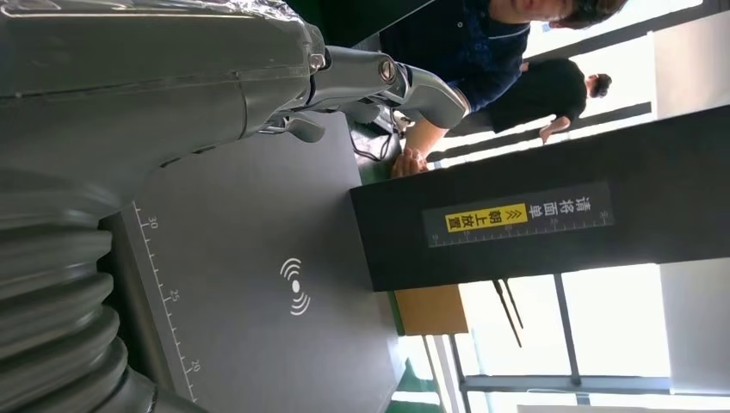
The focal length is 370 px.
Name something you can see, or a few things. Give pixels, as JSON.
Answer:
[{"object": "plate", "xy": [257, 275]}]

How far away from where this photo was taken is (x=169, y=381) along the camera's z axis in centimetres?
22.7
